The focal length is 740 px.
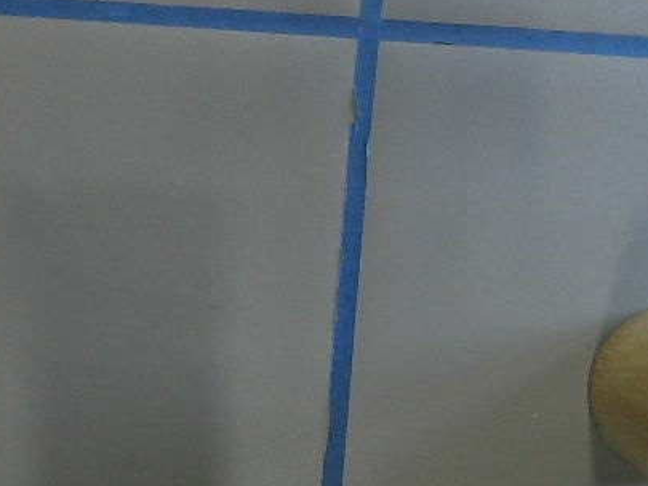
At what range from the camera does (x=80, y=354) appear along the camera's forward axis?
35.5 centimetres

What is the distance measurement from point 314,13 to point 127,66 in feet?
0.305

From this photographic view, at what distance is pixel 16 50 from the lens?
34.9cm

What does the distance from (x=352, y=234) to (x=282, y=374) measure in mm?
76

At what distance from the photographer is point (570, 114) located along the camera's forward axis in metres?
0.356

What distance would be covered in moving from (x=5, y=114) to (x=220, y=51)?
0.108m

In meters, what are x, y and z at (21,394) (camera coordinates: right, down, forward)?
(-0.148, 0.074, 0.355)

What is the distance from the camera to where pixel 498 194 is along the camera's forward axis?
35.7 centimetres

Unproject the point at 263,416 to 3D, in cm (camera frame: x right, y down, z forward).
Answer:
(-3.0, 8.4, 35.8)

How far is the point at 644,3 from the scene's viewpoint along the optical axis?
0.355m

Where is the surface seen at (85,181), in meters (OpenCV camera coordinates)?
(-0.115, -0.030, 0.352)

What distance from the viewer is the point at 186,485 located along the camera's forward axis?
35.8cm

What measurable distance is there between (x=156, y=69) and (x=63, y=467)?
0.653ft

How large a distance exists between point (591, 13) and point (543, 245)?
111 mm

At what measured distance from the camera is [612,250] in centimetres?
35.9

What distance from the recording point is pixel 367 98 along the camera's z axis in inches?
13.93

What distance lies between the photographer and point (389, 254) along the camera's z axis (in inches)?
14.04

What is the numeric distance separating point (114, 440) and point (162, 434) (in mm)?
24
